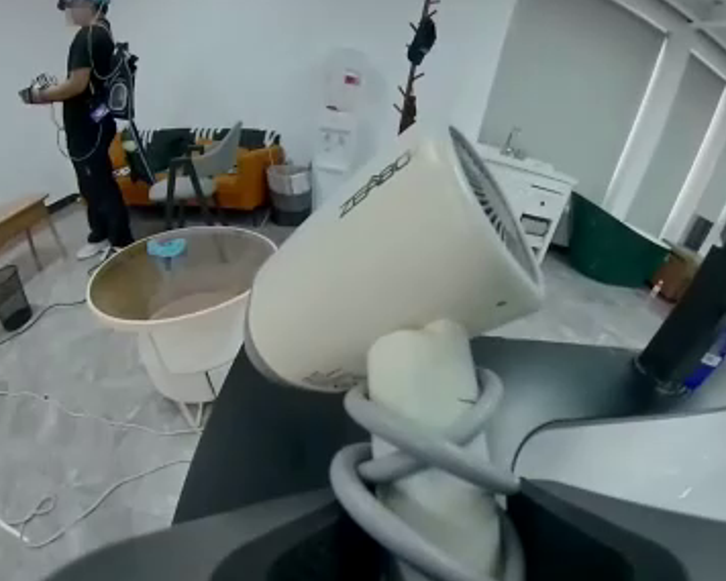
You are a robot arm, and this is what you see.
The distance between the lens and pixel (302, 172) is 221 cm.
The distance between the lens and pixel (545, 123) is 221 cm.
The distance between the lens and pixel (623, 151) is 220 cm.
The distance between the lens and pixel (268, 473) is 14 cm.
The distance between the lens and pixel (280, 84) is 224 cm.
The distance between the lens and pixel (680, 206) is 222 cm.
